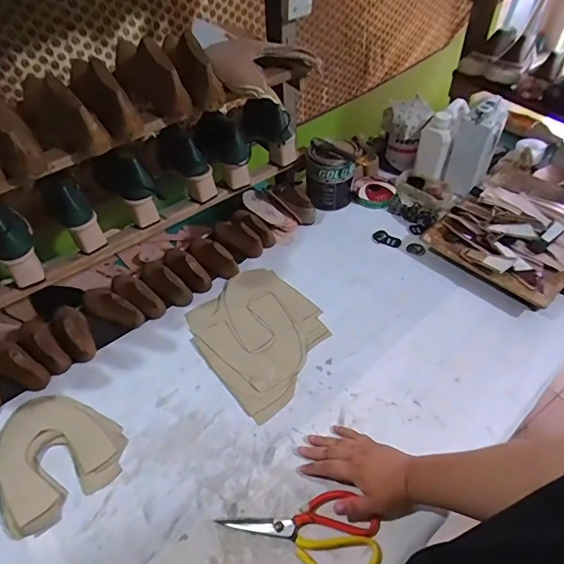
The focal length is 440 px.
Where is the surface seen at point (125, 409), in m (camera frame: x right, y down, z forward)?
(-0.253, 0.207, 0.709)

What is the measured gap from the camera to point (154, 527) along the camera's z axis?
1.954 ft

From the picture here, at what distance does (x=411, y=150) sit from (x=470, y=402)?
608 millimetres

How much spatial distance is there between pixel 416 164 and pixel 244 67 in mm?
503

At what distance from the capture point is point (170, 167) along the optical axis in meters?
0.925

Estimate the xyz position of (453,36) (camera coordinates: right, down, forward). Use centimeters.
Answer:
(63.8, -91.4, 163.3)

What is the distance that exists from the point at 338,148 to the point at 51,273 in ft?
2.080

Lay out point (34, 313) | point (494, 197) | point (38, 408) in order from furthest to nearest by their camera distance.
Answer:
1. point (34, 313)
2. point (494, 197)
3. point (38, 408)

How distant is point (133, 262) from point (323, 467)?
728 millimetres

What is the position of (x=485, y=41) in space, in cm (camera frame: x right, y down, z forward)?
(60.0, -70.8, 129.1)

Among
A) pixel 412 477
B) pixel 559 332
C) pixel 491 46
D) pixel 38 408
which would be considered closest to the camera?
pixel 412 477

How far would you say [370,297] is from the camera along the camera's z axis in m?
0.863

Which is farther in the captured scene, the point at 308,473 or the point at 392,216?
the point at 392,216

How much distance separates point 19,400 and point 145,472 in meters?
0.267

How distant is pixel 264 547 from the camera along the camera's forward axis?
57.6cm

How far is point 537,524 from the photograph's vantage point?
1.017 ft

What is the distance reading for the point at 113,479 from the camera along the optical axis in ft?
2.101

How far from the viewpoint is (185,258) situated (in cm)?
85.8

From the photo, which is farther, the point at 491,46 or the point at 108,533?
the point at 491,46

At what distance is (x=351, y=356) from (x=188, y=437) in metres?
0.299

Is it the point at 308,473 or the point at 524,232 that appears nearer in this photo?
the point at 308,473

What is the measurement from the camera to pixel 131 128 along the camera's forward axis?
65.9 centimetres

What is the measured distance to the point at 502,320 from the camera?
0.812 meters
